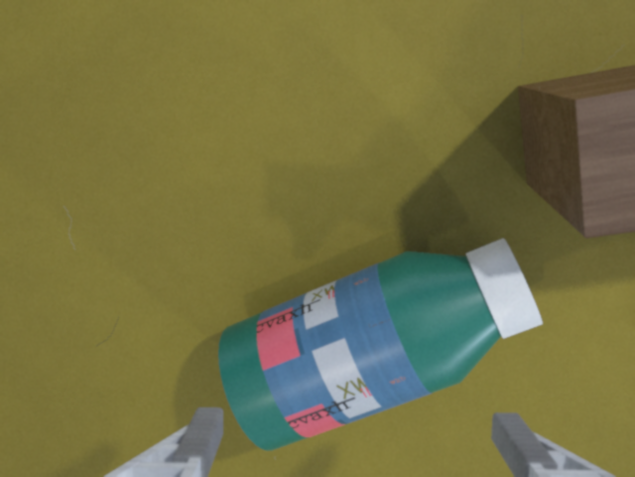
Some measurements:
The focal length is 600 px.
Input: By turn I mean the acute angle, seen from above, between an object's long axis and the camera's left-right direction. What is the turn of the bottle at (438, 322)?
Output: 26°
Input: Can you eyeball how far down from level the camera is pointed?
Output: 72°
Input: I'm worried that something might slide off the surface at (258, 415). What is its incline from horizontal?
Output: 1°
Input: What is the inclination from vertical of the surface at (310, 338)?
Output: 48°
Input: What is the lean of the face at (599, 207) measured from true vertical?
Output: 90°
